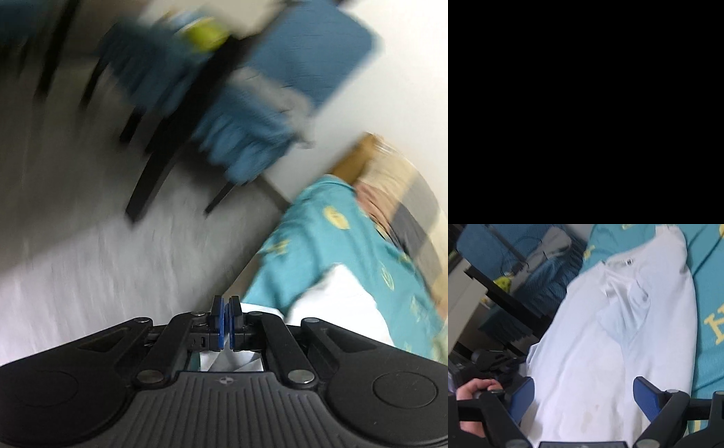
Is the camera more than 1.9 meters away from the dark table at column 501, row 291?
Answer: no
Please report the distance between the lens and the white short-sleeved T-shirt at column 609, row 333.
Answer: 0.388 meters
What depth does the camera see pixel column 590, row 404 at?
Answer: 0.333 meters
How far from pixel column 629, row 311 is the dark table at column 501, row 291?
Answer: 0.656 meters
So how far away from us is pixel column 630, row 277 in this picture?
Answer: 0.419 meters
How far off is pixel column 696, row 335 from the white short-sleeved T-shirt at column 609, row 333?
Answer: 0.161 meters
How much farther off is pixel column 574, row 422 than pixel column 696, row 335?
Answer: 0.071 meters
